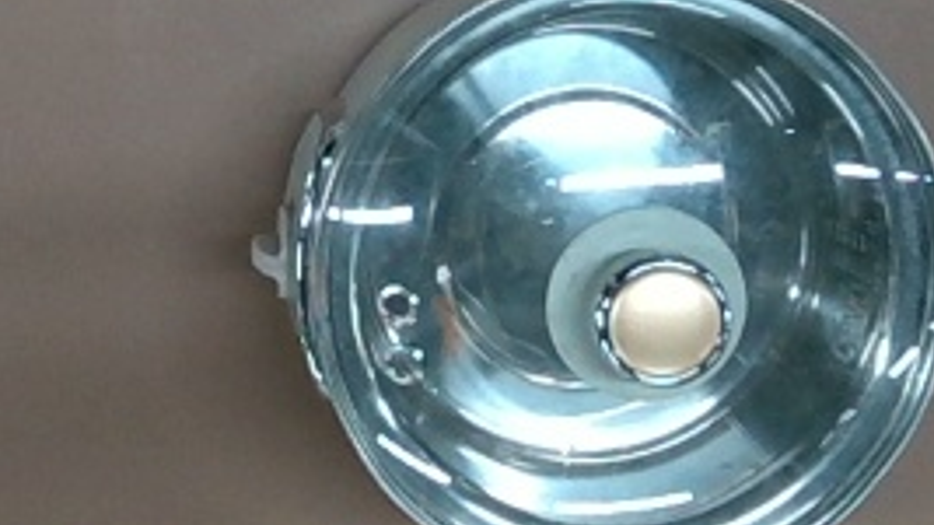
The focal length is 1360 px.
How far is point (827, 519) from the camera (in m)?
0.508
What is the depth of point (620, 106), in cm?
58.4
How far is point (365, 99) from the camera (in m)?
0.507
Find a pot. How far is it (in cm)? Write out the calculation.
Position in the image: (606, 253)
Opposite edges: (391, 496), (853, 43)
Span in pixels = √((853 − 391)² + (496 − 43)²) = 647 px
True span ≈ 23.6 cm
Depth = focal length × true span ÷ span in pixels = 1360 × 23.6 ÷ 647 = 49.6 cm
